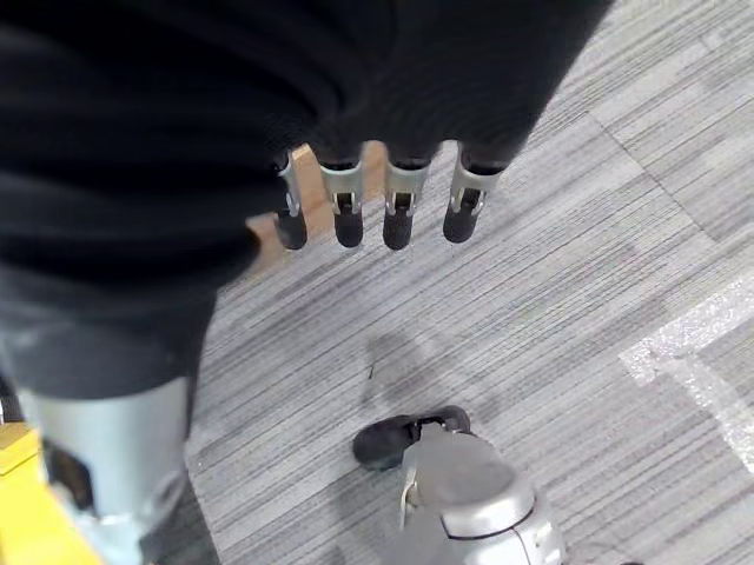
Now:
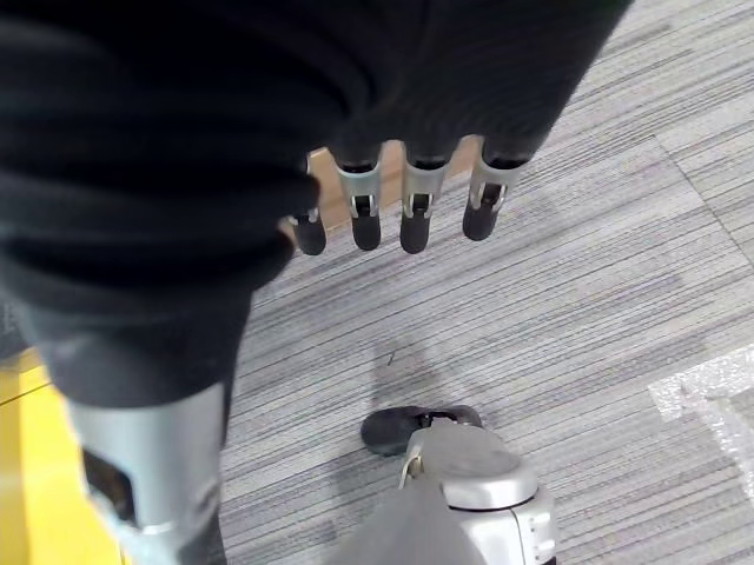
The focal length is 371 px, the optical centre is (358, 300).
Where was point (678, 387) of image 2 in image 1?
[647, 352]
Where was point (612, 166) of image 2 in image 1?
[552, 147]
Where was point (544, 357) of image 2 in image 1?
[519, 344]
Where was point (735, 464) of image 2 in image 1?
[712, 416]
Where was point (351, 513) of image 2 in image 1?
[357, 535]
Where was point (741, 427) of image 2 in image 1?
[712, 380]
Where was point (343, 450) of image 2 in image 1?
[339, 472]
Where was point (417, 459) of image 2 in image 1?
[414, 486]
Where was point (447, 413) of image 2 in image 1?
[434, 418]
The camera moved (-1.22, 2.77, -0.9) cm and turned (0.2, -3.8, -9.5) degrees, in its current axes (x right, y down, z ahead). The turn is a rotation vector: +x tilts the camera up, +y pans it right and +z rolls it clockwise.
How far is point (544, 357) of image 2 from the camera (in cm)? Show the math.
Same point in image 1: (519, 344)
Lens distortion: small
With the camera's turn undone = (519, 344) rotated by (-0.2, 3.8, 9.5) degrees = (539, 376)
Shift in y = 376 - 357 = 19 px
Pixels from centre = 376 - 300 = 76 px
Depth = (focal length * move down - pixels from centre * move ahead) / shift = (371 * 2.77 - 76 * (-0.9)) / 19 = (1027.67 - (-68.4)) / 19 = 1096.07 / 19 = 57.7 cm
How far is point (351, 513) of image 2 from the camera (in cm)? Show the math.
Same point in image 1: (357, 535)
Lens distortion: small
With the camera's turn undone = (357, 535) rotated by (-0.2, 3.8, 9.5) degrees = (343, 535)
Shift in y = 535 - 513 = 22 px
Pixels from centre = 535 - 300 = 235 px
Depth = (focal length * move down - pixels from centre * move ahead) / shift = (371 * 2.77 - 235 * (-0.9)) / 22 = (1027.67 - (-211.5)) / 22 = 1239.17 / 22 = 56.3 cm
